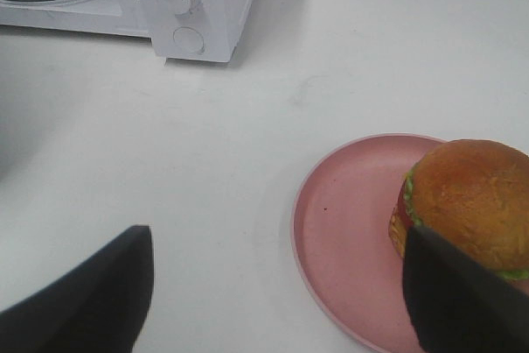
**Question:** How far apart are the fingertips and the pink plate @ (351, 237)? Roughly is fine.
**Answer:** 0.27 m

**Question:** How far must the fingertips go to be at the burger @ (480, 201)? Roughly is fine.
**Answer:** 0.21 m

